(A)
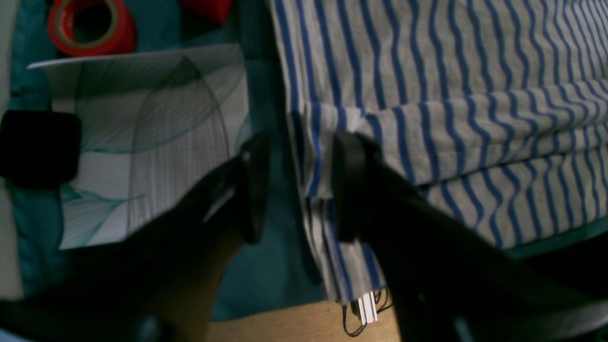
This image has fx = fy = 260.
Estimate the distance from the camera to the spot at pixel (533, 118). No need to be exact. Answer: around 20 centimeters
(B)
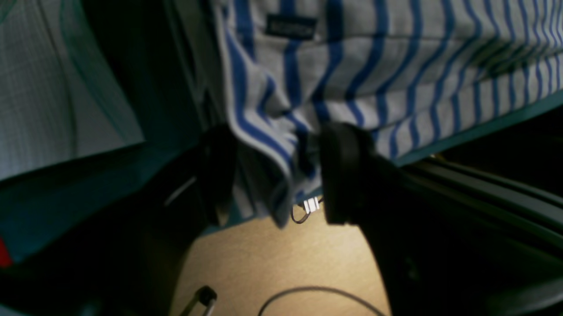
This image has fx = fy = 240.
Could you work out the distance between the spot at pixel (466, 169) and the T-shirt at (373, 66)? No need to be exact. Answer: around 25 centimeters
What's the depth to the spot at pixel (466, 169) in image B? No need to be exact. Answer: around 30 centimeters
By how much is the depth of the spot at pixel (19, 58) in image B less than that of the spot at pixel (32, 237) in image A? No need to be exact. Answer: 6 centimeters
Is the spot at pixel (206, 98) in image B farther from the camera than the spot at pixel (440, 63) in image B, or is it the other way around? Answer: the spot at pixel (440, 63) in image B
